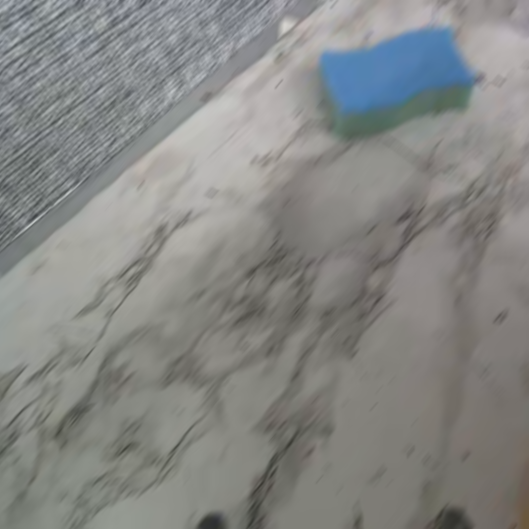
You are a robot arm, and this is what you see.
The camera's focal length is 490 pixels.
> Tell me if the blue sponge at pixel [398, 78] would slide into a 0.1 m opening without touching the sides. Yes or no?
Yes
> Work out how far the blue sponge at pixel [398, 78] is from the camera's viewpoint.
0.373 m
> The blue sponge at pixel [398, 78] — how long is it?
0.114 m
